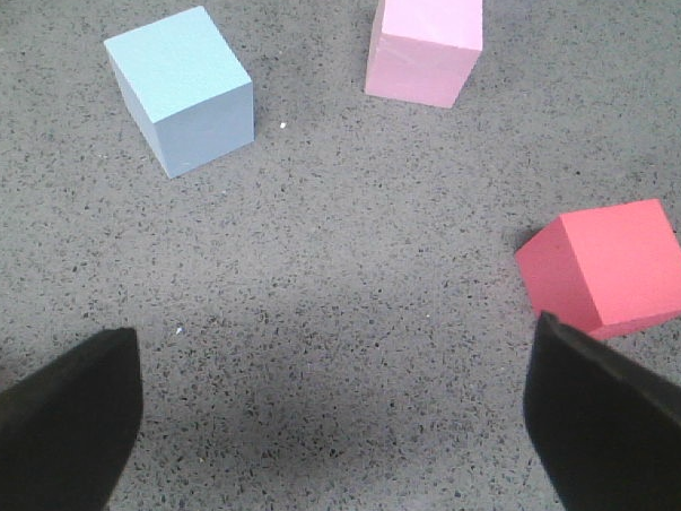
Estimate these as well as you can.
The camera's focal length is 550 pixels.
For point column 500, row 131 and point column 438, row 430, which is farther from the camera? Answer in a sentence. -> That would be point column 500, row 131.
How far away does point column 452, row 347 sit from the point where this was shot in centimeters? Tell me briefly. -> Around 32.5 cm.
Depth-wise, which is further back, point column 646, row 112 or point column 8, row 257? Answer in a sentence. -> The farther one is point column 646, row 112.
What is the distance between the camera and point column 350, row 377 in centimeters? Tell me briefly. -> Depth: 31.1 cm.
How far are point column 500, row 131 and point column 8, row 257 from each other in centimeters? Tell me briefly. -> 31.9 cm
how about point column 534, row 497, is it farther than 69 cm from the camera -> No.
